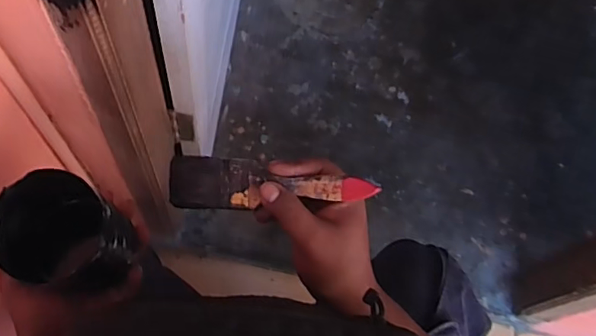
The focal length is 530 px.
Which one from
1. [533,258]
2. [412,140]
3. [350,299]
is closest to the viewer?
[350,299]

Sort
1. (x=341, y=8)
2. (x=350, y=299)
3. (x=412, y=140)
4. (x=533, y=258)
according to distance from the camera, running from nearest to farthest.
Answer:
(x=350, y=299)
(x=533, y=258)
(x=412, y=140)
(x=341, y=8)

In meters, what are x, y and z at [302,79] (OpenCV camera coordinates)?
(0.011, -0.212, 1.281)

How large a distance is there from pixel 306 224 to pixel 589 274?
665 mm

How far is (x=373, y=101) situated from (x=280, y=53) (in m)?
0.256

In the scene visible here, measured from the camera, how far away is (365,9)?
137.7 centimetres

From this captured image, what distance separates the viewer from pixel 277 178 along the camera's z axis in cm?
43.2

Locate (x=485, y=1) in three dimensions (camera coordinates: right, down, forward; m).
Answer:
(0.490, -0.437, 1.431)

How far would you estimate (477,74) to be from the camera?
1.340 m

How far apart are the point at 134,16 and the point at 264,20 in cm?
80.6

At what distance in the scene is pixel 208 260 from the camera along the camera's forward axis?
3.612ft

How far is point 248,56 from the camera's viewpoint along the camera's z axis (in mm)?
1293

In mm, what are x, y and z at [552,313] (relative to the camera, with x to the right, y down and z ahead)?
(465, 267, 987)

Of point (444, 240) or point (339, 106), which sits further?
point (339, 106)

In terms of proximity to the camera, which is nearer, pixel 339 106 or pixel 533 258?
pixel 533 258

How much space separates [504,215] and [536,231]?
0.226 feet

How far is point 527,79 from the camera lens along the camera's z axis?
132.5 cm

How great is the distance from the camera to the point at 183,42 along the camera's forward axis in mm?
670

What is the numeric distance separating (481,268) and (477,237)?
6.6 cm

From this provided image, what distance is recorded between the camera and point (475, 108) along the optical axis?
4.244ft

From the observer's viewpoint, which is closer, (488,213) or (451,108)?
(488,213)

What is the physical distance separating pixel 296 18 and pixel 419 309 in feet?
2.961

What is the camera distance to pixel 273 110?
48.64 inches
